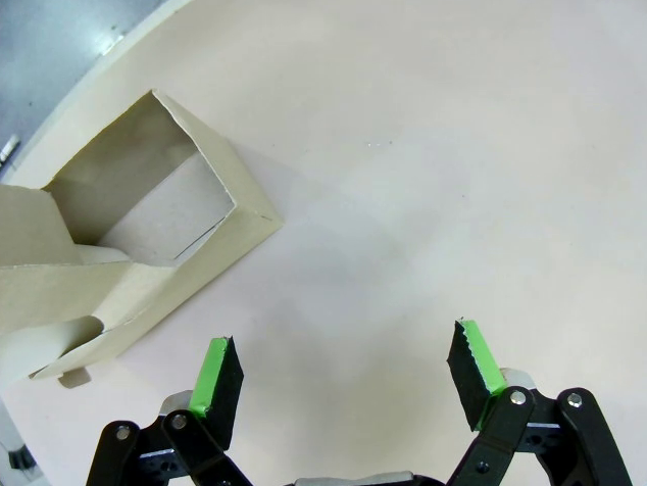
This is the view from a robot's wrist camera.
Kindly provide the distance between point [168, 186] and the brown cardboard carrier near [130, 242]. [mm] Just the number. 54
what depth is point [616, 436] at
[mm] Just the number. 200
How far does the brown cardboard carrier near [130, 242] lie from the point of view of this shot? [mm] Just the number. 261
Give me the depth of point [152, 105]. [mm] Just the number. 179
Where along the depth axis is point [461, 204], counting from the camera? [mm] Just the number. 231
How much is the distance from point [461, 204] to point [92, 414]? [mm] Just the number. 344
